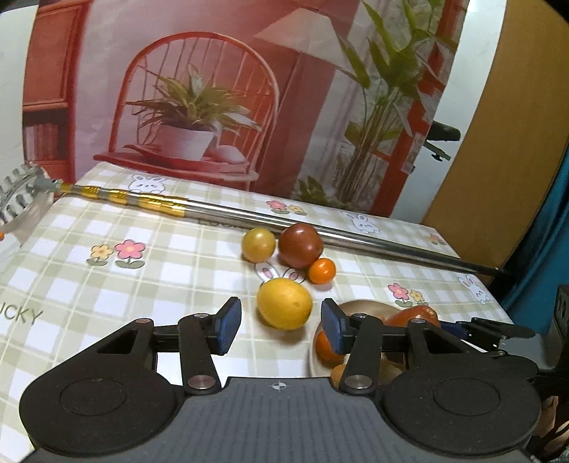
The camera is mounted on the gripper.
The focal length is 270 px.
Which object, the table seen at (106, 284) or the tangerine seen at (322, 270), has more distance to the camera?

The tangerine.

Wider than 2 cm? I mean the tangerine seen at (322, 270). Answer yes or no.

Yes.

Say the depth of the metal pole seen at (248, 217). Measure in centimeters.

39.1 cm.

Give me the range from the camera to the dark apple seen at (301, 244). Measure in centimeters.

33.5 cm.

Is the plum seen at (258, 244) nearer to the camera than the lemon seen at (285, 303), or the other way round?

The lemon.

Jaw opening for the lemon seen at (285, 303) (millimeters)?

57 mm.

